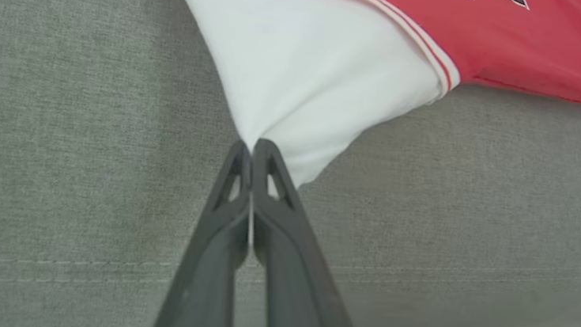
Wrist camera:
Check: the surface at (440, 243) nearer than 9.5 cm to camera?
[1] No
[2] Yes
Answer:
[1] No
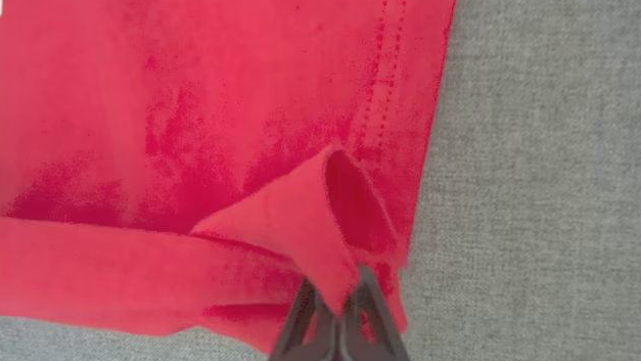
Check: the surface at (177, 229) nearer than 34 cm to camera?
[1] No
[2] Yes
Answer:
[2] Yes
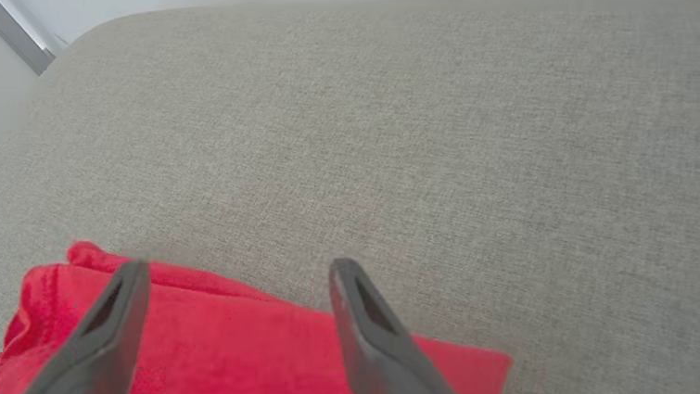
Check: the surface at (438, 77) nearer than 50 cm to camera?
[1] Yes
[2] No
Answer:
[1] Yes
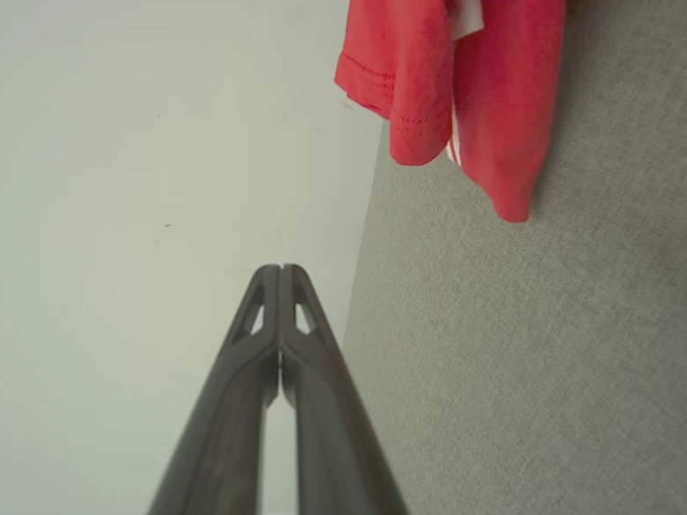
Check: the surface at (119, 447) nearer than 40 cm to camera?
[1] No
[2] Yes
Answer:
[1] No
